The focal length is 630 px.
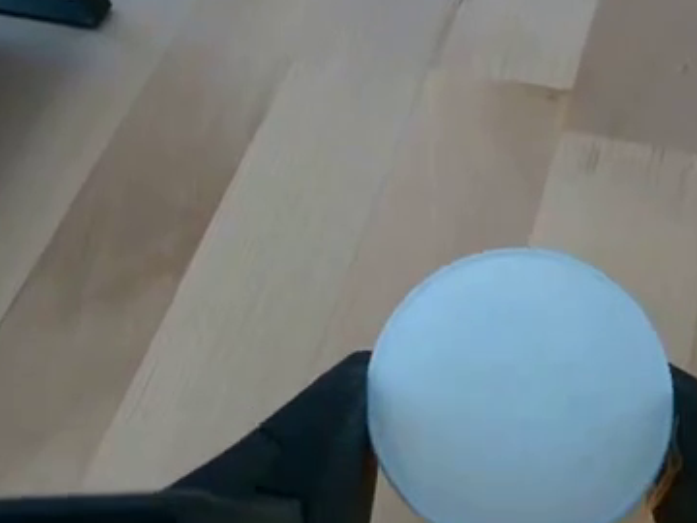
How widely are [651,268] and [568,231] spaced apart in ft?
0.081

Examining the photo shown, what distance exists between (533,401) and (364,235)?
10.4cm

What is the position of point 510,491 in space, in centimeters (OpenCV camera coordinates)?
(2.2, 3.1, 8.1)

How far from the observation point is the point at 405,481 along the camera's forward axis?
3.37 inches

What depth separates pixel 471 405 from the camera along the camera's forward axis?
0.087 m

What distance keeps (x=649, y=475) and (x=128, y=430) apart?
13.7 cm

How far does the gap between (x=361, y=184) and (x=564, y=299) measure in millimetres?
109

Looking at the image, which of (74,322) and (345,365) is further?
(74,322)

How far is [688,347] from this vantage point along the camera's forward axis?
0.144m

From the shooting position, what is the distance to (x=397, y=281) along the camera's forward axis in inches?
6.81

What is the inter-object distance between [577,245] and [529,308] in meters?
0.084

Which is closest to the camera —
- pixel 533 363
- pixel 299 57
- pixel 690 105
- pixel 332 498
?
pixel 332 498

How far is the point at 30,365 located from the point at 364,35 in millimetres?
144

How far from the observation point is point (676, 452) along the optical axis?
0.076 meters

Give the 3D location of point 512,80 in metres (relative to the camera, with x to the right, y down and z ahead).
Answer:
(0.052, -0.058, 0.195)

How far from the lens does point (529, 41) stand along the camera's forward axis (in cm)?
20.1

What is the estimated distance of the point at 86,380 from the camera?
18.4 cm

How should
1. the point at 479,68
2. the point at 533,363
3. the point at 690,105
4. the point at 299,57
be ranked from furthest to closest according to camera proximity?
the point at 299,57, the point at 479,68, the point at 690,105, the point at 533,363

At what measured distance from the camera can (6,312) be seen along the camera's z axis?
0.657 ft

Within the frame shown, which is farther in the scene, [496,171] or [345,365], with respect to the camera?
[496,171]

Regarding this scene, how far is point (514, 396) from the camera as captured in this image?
0.086 m

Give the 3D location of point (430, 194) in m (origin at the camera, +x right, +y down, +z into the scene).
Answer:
(0.025, -0.020, 0.183)
